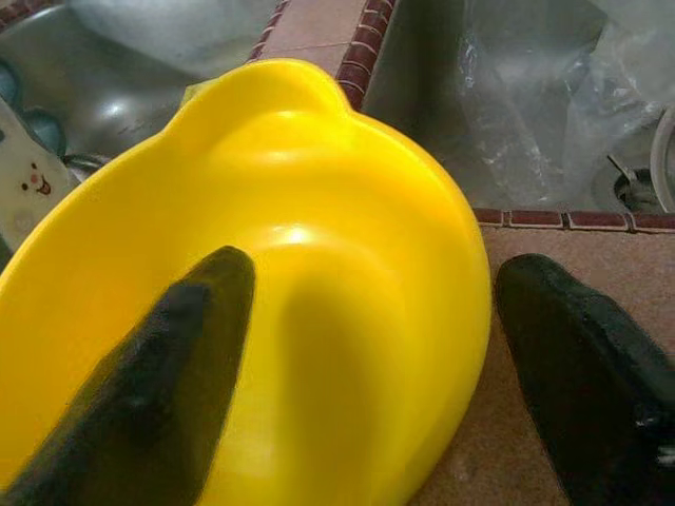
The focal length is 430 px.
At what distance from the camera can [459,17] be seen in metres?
0.352

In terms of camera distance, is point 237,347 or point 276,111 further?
point 276,111

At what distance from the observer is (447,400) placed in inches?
2.90

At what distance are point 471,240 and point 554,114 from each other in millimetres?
341

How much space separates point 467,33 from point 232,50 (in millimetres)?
271

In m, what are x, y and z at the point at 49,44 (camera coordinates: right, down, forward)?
(-0.351, -0.248, 0.516)

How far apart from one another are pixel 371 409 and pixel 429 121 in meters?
0.332

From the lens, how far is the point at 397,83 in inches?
12.19

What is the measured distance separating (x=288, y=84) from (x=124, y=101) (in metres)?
0.548

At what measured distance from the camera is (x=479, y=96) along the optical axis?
1.201 feet

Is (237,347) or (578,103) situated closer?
(237,347)

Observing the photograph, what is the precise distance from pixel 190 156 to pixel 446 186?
7.8cm

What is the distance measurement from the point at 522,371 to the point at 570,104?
349 millimetres

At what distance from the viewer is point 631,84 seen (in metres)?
0.329

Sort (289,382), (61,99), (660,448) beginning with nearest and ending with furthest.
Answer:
(660,448) < (289,382) < (61,99)

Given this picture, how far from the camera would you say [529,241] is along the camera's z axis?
15.2 cm

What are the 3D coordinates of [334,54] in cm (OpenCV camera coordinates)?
(-0.2, -12.0, 26.2)

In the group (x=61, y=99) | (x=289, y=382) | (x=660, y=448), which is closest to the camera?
(x=660, y=448)

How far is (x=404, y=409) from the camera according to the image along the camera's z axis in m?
0.101

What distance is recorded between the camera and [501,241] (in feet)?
0.511

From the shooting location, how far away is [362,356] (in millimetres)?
118

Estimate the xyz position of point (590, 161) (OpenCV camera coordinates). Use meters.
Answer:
(0.204, -0.070, 0.340)

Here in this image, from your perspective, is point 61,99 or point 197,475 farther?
point 61,99
